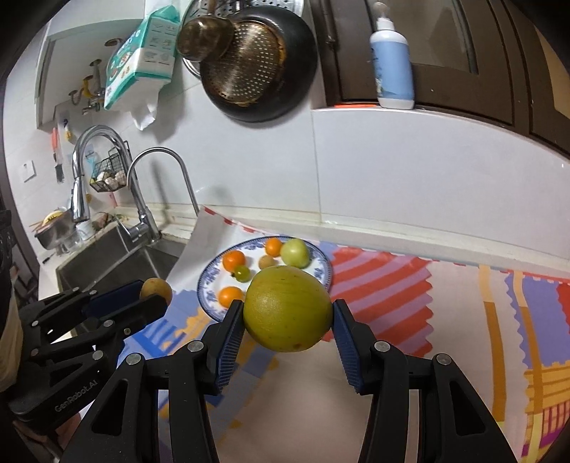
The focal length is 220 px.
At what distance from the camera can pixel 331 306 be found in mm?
112

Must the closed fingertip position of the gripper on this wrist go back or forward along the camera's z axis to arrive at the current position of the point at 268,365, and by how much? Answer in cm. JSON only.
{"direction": "forward", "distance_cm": 9.8}

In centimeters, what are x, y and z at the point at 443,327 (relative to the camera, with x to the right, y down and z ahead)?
(20.5, 10.8, 22.3)

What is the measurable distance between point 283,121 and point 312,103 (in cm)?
6.0

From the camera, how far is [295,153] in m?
0.35

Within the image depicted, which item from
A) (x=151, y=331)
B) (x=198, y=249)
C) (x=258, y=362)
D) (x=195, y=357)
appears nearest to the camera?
(x=195, y=357)

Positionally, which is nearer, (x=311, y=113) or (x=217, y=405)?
(x=217, y=405)

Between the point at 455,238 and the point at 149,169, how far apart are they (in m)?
0.80

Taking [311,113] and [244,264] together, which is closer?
[311,113]

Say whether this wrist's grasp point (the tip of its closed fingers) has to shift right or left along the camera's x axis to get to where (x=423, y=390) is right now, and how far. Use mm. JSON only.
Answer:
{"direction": "right", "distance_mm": 52}

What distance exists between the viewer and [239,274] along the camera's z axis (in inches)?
13.59

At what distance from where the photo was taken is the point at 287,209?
42.6 centimetres

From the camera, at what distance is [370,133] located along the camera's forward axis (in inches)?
10.99

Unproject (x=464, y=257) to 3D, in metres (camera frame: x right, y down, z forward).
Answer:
(0.301, 0.021, 0.286)

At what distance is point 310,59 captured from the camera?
23.4cm

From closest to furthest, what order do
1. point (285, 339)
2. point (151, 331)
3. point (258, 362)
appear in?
point (285, 339) < point (258, 362) < point (151, 331)

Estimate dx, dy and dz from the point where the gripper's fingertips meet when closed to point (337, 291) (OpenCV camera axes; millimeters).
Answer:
(70, 32, 183)

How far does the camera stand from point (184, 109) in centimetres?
38.9

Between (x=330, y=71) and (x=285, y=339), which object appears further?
(x=330, y=71)

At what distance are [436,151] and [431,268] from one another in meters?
0.19

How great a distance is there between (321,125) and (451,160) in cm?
20.8

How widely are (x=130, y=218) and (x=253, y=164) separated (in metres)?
0.72

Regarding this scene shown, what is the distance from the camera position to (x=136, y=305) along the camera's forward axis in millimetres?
115

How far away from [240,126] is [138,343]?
415 millimetres

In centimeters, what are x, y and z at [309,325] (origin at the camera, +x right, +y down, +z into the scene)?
(1.0, 3.9, 10.1)

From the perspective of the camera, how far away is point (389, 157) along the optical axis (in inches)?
11.30

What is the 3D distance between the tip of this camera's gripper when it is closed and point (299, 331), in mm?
30
